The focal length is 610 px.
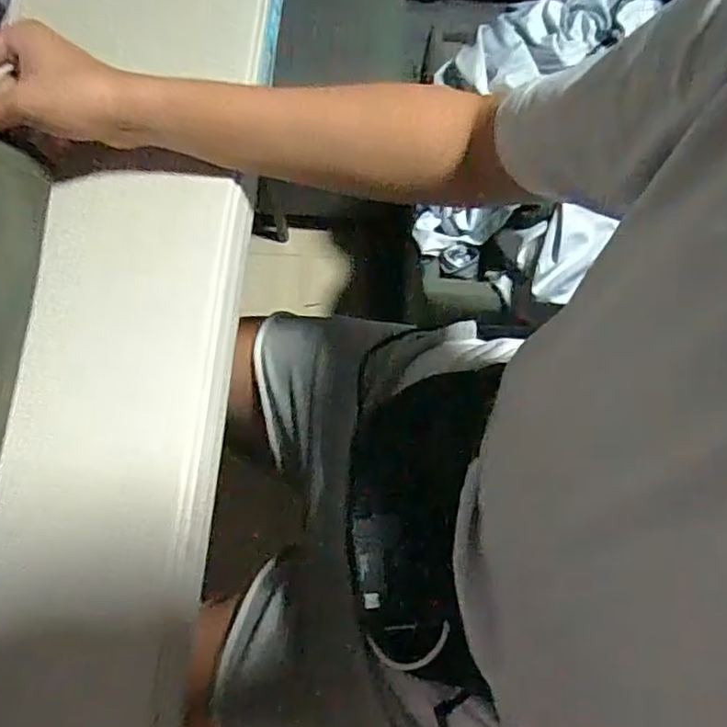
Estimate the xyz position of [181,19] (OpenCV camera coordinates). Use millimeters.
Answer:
(-184, -346, 614)

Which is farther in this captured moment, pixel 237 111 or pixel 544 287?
pixel 544 287

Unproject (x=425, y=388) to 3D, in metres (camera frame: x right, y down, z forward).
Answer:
(0.053, 0.022, 0.540)

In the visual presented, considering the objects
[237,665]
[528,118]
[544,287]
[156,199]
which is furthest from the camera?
[544,287]

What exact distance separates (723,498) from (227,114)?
0.383 m

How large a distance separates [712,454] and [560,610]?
139 mm

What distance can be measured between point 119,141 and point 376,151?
0.186 meters

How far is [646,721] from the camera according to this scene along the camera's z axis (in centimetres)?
28.1

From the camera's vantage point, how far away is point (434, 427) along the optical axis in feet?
1.727

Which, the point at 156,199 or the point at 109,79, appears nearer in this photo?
the point at 109,79

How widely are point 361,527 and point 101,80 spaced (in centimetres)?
36.5

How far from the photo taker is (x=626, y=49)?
318 mm

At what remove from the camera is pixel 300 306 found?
4.235ft

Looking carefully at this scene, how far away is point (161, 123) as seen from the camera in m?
0.430

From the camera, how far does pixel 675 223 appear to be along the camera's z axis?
283 millimetres

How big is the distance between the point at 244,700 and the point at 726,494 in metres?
0.432

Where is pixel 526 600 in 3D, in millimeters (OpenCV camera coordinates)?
(98, 144, 372)

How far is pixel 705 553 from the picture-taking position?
0.258 meters

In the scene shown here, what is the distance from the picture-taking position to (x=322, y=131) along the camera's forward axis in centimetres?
44.7

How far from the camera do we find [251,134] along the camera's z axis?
443 mm

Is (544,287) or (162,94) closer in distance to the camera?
(162,94)

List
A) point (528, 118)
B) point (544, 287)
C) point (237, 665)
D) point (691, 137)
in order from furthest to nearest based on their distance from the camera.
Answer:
point (544, 287)
point (237, 665)
point (528, 118)
point (691, 137)

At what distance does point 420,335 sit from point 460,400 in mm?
111
